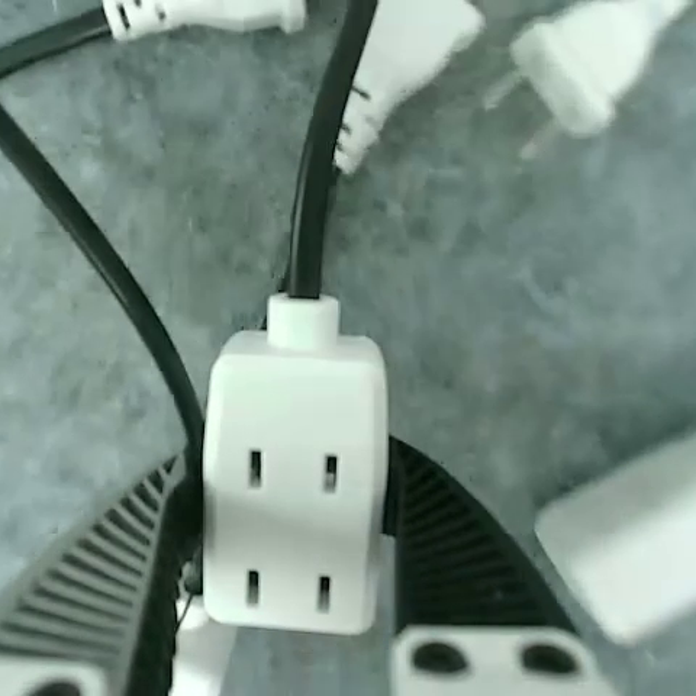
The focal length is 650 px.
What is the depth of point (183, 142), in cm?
14.4
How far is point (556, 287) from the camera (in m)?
0.15
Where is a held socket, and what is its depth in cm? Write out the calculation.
Position in the image: (293, 419)
Endpoints: (284, 629), (306, 300)
Span in the image = sqrt((306 - 284)^2 + (629 - 300)^2) = 330 px
Actual span ≈ 5.6 cm
Distance from the camera = focal length * actual span / span in the image = 650 * 5.6 / 330 = 11.0 cm
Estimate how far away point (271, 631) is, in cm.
16.4
